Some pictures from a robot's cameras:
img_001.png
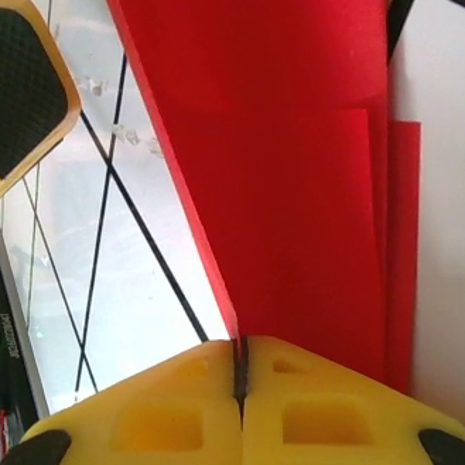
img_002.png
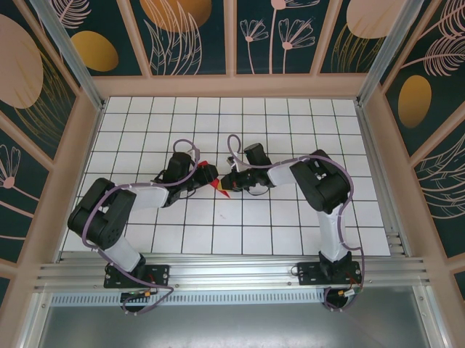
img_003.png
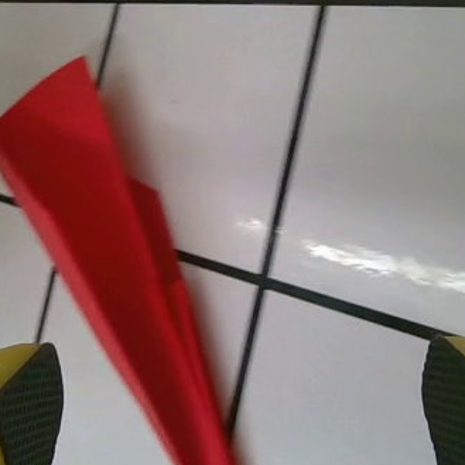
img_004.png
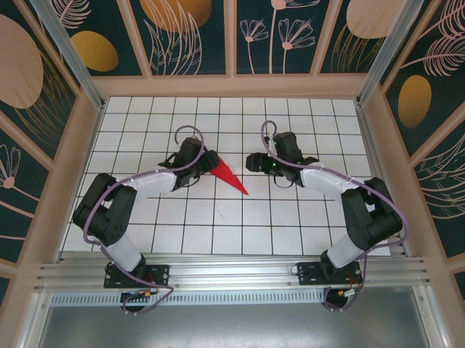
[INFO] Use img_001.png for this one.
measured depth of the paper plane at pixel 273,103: 9.2 centimeters
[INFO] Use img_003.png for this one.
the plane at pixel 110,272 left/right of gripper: Left
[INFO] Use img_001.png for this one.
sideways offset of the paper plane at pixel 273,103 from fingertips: 0.5 centimeters to the right
